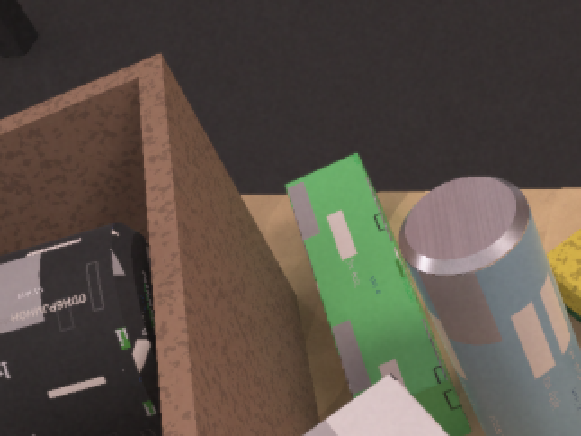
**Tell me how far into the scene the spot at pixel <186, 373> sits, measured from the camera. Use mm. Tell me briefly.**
Roughly 456 mm from the viewpoint.

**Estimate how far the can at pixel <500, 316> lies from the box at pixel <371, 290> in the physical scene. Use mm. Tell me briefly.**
Looks like 133 mm.

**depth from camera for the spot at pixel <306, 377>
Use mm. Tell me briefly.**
Estimated at 658 mm.

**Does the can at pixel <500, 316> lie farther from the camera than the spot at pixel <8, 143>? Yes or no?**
no

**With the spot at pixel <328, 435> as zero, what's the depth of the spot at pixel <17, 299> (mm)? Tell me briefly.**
The spot at pixel <17, 299> sits 115 mm further back.

